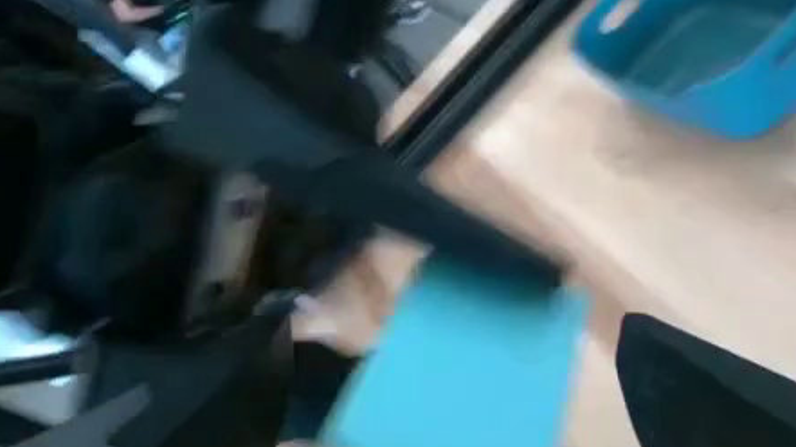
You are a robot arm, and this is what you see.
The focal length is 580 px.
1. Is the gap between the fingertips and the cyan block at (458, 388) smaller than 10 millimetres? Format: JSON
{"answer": false}
